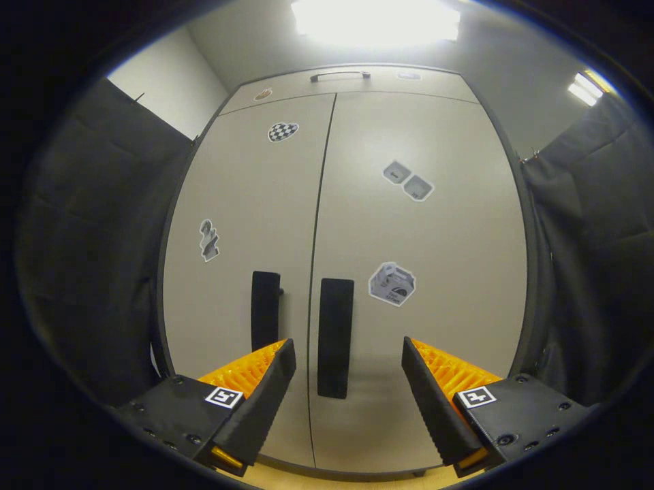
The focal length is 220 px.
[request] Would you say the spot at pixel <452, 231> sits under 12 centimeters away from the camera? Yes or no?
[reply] no
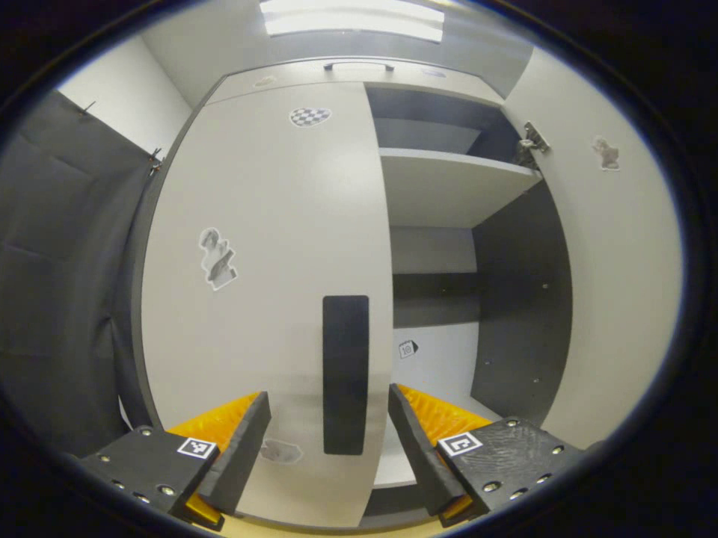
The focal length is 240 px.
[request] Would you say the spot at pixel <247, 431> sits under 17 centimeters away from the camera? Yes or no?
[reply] yes
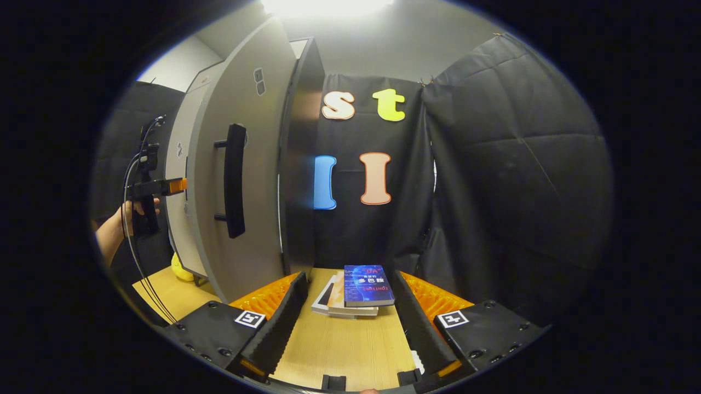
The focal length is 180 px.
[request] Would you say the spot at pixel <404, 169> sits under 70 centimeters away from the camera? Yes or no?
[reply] no
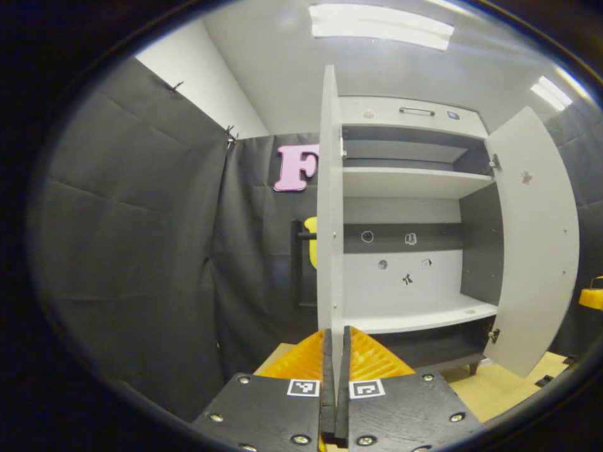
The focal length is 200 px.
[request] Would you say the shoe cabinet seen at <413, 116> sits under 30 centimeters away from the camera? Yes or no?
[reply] no
